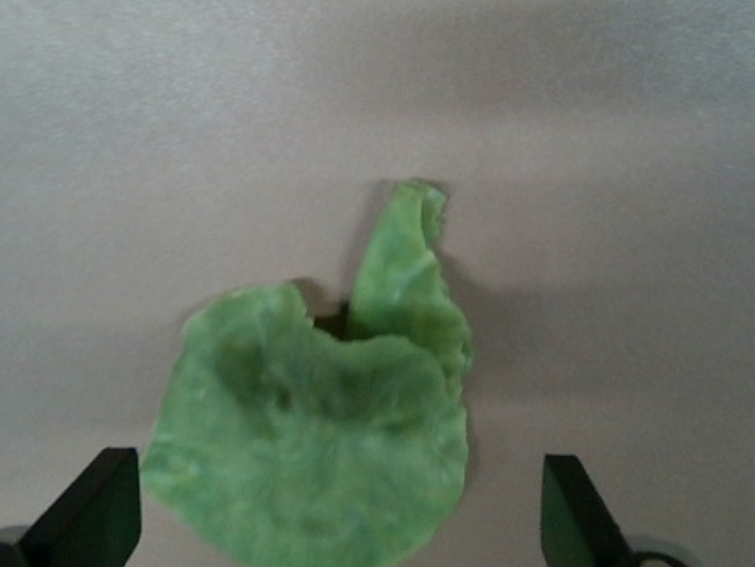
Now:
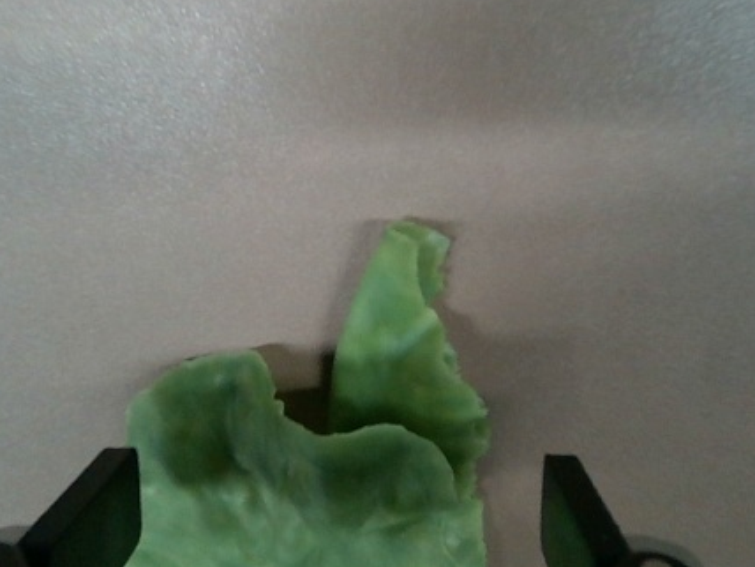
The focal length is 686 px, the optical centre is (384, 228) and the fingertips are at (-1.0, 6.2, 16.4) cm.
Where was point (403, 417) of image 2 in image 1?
[405, 335]
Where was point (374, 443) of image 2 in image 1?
[383, 353]
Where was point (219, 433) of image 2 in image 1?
[257, 348]
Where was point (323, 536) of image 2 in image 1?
[339, 429]
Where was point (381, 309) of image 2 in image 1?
[391, 249]
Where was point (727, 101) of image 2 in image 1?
[666, 94]
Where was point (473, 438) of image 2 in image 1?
[461, 358]
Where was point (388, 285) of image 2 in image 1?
[397, 230]
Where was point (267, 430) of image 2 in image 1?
[297, 343]
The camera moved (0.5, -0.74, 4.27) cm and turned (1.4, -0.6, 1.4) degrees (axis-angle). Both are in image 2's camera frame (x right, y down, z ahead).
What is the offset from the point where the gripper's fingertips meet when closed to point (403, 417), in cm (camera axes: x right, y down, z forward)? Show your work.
Match in image 1: (405, 335)
Lens distortion: small
With the camera's turn undone = (405, 335) rotated by (-1.4, 0.6, -1.4) degrees = (415, 352)
Disparity in y = 352 − 417 = -65 px
Pixels from centre = 352 − 228 = 124 px
Depth = (focal length × move down − pixels from centre × move ahead) / disparity = (686 × (-0.74) − 124 × 4.27) / (-65) = (-507.64 − 529.48) / (-65) = -1037.12 / (-65) = 16.0 cm
Right of the camera = (x − centre x) × depth / focal length = (403 − 384) × 16.0 / 686 = 0.4 cm
Down from the camera = (y − centre y) × depth / focal length = (417 − 228) × 16.0 / 686 = 4.4 cm
From the fingertips = (right, down, depth) − fingertips = (0.4, 4.4, 16.0) − (-1.0, 6.2, 16.4) = (1.4, -1.8, -0.4) cm
If I closed now, would that point be between the fingertips? maybe
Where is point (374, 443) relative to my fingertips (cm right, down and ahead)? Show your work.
Match in image 1: (383, 353)
Lens distortion: small
With the camera's turn undone = (383, 353) rotated by (-1.4, 0.6, -1.4) degrees = (393, 370)
Disparity in y = 370 − 443 = -73 px
Pixels from centre = 370 − 228 = 142 px
Depth = (focal length × move down − pixels from centre × move ahead) / disparity = (686 × (-0.74) − 142 × 4.27) / (-73) = (-507.64 − 606.34) / (-73) = -1113.98 / (-73) = 15.3 cm
Right of the camera = (x − centre x) × depth / focal length = (374 − 384) × 15.3 / 686 = -0.2 cm
Down from the camera = (y − centre y) × depth / focal length = (443 − 228) × 15.3 / 686 = 4.8 cm
From the fingertips = (right, down, depth) − fingertips = (-0.2, 4.8, 15.3) − (-1.0, 6.2, 16.4) = (0.8, -1.4, -1.1) cm
If I closed now, would that point be between the fingertips? maybe
